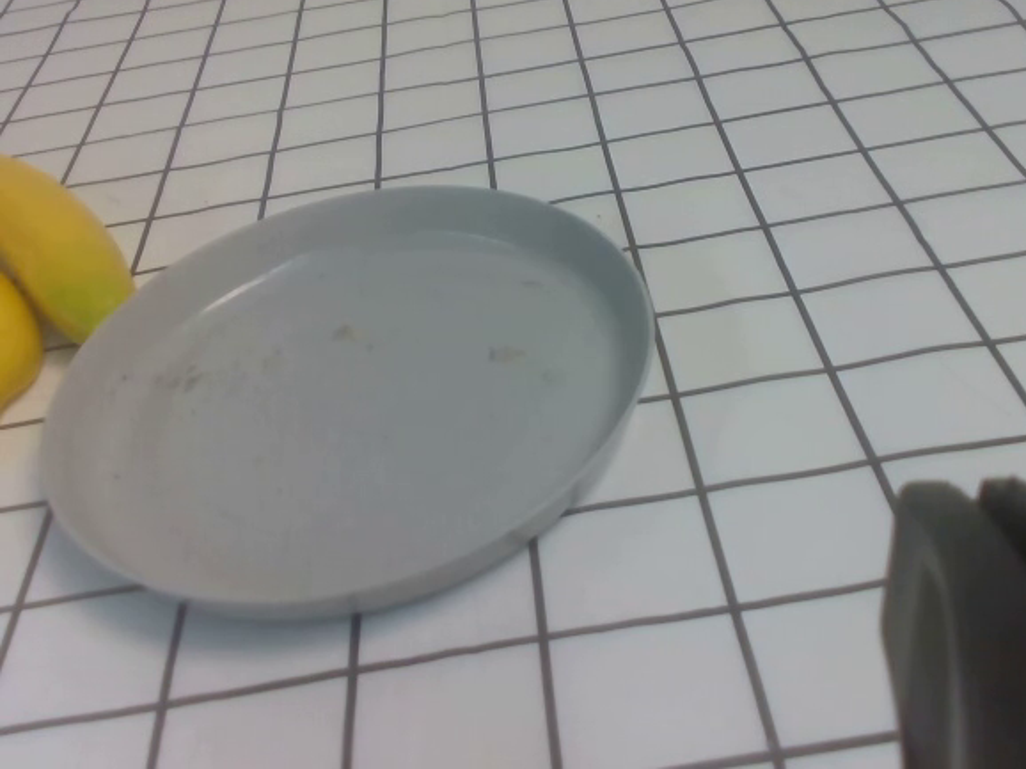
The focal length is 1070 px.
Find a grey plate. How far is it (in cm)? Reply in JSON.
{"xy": [357, 396], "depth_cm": 34.9}
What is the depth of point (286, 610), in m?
0.272
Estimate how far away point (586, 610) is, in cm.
27.7
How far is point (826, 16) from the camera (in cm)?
51.3
